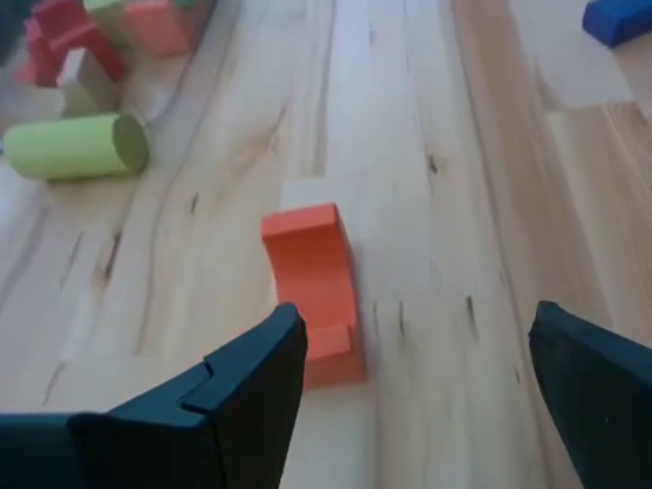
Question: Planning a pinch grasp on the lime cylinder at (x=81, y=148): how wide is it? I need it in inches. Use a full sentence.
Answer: The breadth of the lime cylinder at (x=81, y=148) is about 1 in.

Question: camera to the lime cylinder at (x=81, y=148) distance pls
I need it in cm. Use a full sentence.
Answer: The depth of the lime cylinder at (x=81, y=148) is 22 cm.

